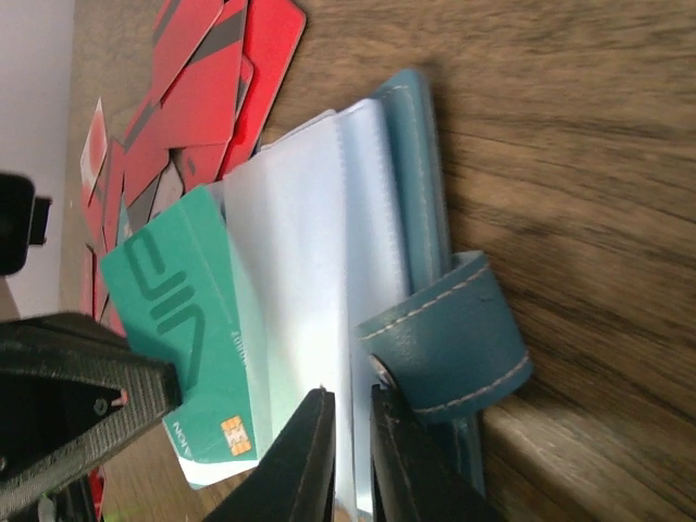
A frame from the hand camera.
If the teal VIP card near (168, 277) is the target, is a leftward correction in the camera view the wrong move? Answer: No
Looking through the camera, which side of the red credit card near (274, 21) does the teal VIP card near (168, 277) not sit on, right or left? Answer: Right
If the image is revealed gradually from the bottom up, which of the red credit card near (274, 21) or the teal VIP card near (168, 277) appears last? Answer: The red credit card
